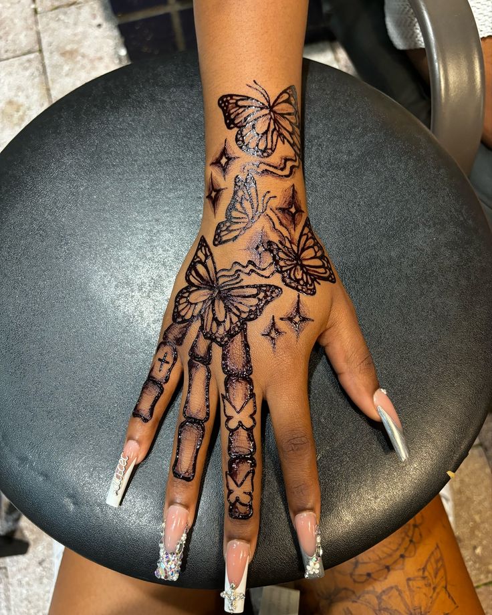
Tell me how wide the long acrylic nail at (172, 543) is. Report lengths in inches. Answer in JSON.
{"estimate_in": 0.5}

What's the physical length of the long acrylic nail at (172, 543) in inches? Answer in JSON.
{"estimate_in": 1.6}

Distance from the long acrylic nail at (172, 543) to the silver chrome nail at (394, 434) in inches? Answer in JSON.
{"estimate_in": 5.3}

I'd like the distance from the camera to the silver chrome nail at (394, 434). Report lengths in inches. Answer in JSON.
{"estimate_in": 16.0}

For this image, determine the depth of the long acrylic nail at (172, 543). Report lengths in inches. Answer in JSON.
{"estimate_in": 15.4}

